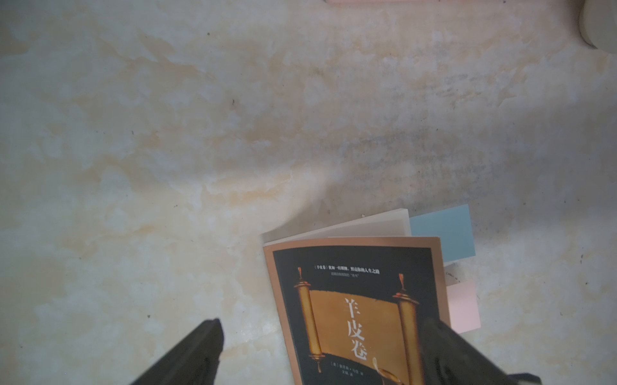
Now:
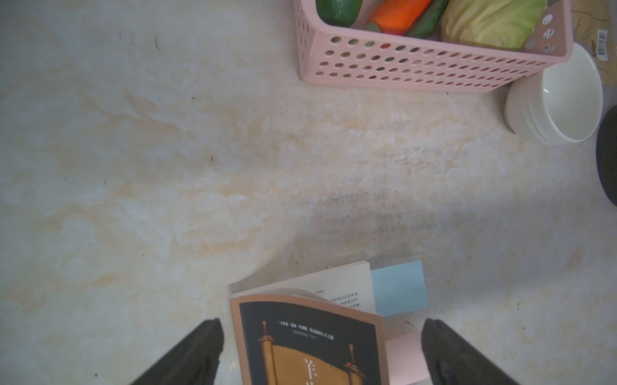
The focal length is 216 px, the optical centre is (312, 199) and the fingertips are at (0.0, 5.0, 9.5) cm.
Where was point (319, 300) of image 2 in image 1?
[360, 236]
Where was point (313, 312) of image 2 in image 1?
[353, 250]
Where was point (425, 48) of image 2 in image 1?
out of view
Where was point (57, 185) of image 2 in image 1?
[89, 137]
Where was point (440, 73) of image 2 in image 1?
out of view
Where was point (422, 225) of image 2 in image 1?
[468, 167]
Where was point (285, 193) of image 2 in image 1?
[312, 137]
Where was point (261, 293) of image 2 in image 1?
[294, 240]
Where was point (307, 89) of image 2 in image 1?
[331, 12]
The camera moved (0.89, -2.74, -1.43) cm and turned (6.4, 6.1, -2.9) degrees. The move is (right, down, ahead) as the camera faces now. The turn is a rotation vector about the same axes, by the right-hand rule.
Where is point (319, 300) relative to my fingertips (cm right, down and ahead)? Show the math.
Same point in image 1: (360, 236)
Lens distortion: small, but non-square pixels can throw off triangulation
Depth ≈ 16.6 cm
Right of the camera ≈ 0.5 cm
Down from the camera ≈ 7.3 cm
Offset = (right, down, depth) - fingertips = (0.5, 7.3, 16.6) - (0.0, 5.0, 9.5) = (0.5, 2.3, 7.1) cm
Between the fingers? no
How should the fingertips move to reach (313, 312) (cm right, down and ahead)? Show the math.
Same point in image 1: (353, 250)
Lens distortion: small, but non-square pixels can throw off triangulation
Depth ≈ 16.7 cm
Right of the camera ≈ 0.0 cm
Down from the camera ≈ 8.2 cm
Offset = (right, down, depth) - fingertips = (0.0, 8.2, 16.7) - (0.0, 5.0, 9.5) = (0.0, 3.2, 7.2) cm
Between the fingers? no
